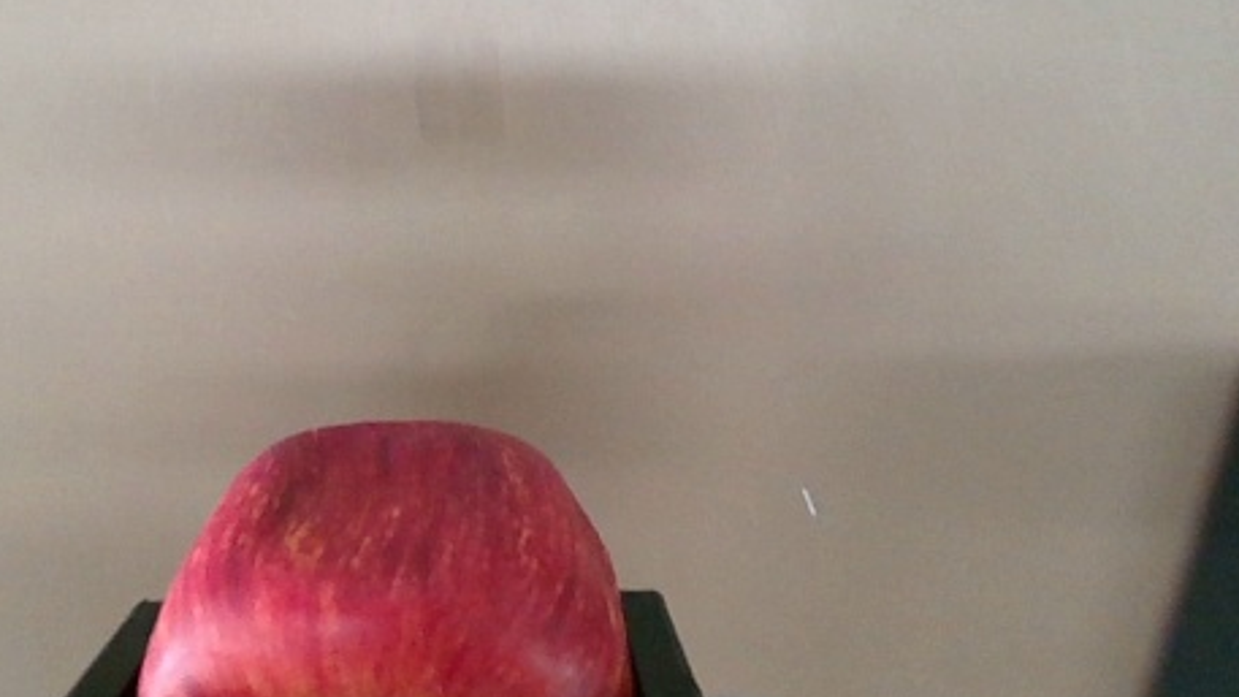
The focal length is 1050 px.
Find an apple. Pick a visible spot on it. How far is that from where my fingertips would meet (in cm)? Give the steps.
Where the fingertips would meet: at (400, 642), depth ≈ 16.4 cm
Apple: at (389, 673), depth ≈ 11.0 cm
Forward = object depth − fingertip depth = 11.0 − 16.4 = -5.4 cm
Right of the fingertips ≈ 0.2 cm
Down from the fingertips ≈ -1.7 cm
Straight-line distance = √(forward² + right² + down²) = √((-5.4)² + 0.2² + (-1.7)²) = 5.7 cm
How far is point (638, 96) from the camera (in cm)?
28.4
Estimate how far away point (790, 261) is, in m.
0.293
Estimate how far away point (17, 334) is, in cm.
30.8
